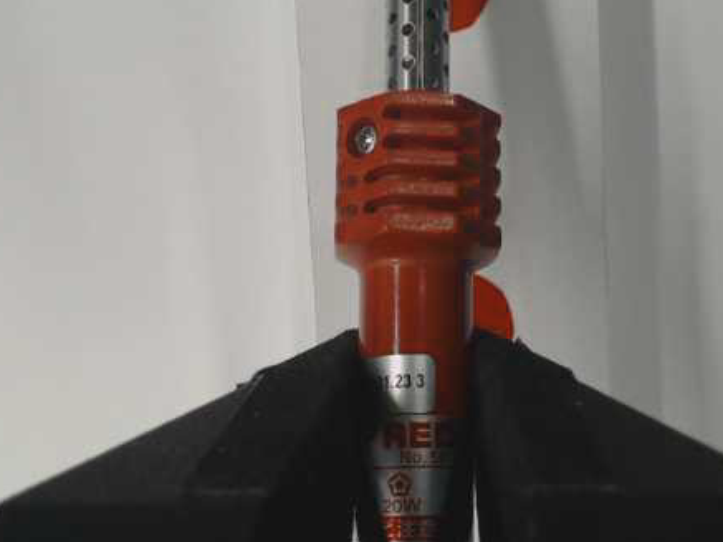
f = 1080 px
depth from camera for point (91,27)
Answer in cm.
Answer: approx. 22.0 centimeters
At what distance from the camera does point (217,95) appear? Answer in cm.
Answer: approx. 21.9 centimeters
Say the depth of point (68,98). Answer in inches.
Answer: approx. 8.7 inches
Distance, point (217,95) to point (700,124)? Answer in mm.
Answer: approx. 96 millimeters
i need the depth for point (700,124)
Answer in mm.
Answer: approx. 212 millimeters
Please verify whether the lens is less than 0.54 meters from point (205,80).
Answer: yep
